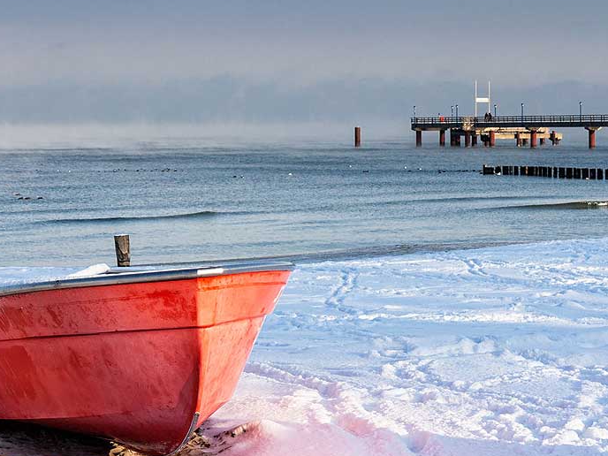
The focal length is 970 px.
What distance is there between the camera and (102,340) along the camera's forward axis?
7.08 metres

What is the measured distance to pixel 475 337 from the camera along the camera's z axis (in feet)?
33.8

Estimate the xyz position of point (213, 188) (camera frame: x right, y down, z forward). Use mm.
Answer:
(-5256, -2281, 56404)

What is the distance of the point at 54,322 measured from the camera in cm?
715

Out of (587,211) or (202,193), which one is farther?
(202,193)

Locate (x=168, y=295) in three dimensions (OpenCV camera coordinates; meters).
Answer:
(-0.94, 0.47, 6.78)

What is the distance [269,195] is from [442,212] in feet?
46.5

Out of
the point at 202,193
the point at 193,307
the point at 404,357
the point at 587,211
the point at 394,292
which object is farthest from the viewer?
the point at 202,193

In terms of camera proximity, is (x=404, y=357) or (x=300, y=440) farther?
(x=404, y=357)

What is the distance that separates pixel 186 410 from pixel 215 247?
66.4 feet

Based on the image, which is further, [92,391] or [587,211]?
[587,211]

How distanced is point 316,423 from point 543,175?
191 ft

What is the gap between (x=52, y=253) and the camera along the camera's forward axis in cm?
2559

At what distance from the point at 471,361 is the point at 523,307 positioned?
3143 mm

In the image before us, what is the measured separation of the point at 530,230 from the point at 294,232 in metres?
7.27

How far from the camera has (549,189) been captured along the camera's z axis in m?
51.3

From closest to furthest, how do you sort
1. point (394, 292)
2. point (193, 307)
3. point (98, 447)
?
point (193, 307), point (98, 447), point (394, 292)

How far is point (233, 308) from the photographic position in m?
7.12

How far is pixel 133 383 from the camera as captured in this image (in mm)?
7201

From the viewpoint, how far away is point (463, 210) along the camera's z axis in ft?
125

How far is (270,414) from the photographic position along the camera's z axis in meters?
8.03

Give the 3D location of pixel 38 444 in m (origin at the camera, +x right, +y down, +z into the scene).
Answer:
(-2.20, 1.80, 8.09)

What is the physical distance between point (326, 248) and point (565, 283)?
1229cm
